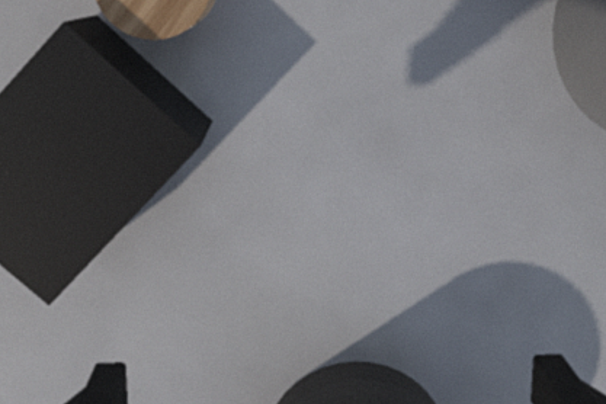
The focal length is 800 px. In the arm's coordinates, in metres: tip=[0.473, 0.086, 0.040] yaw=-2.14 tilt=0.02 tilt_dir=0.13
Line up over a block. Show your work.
Block: pixel (64, 156)
Going straight down, the gripper lands at: (314, 245)
Gap right in the picture ~ -0.062 m
Gap up in the picture ~ 0.035 m
Picture right, in the arm's axes = (cos(yaw), sin(yaw)) = (cos(-2.14), sin(-2.14)) = (-0.539, -0.842)
Picture up, in the arm's axes = (-sin(yaw), cos(yaw)) = (0.842, -0.539)
Move = gap right * picture right + gap up * picture up = -0.062 * (-0.539, -0.842) + 0.035 * (0.842, -0.539) = (0.063, 0.033) m
New position = tip + move = (0.473, 0.086) + (0.063, 0.033) = (0.536, 0.119) m
Length of the move = sqrt(0.063**2 + 0.033**2) = 0.071 m
Lined up to begin with (within 0.02 m)? 0.071 >= 0.02, so no
